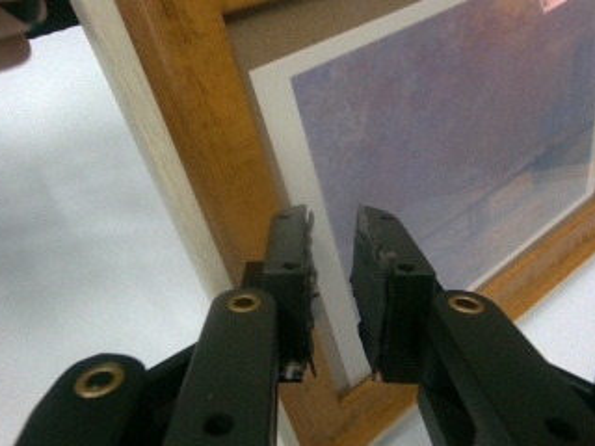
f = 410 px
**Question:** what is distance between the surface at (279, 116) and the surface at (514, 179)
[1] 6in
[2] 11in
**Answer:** [1]

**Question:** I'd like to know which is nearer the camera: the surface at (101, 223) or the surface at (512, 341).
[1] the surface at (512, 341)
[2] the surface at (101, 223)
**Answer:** [1]

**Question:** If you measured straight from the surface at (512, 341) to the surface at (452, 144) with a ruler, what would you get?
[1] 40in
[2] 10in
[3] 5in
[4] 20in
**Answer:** [3]

